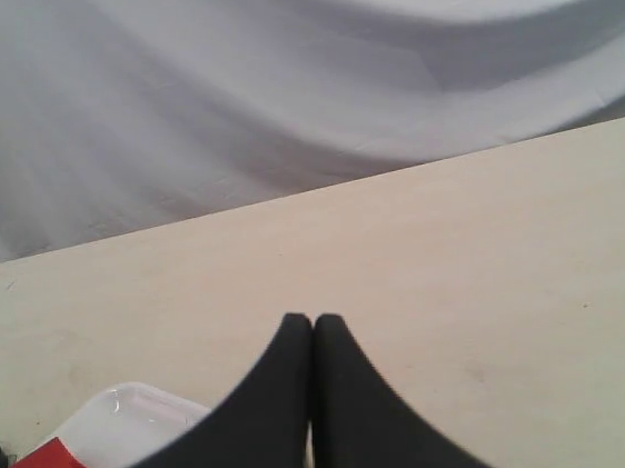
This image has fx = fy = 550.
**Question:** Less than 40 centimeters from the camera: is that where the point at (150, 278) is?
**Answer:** no

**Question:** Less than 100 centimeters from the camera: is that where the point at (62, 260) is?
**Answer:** yes

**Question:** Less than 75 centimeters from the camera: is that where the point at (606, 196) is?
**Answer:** yes

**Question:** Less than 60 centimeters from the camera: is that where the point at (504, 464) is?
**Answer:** yes

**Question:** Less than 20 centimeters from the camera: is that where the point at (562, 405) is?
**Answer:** no

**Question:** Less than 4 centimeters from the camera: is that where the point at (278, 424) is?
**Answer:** no

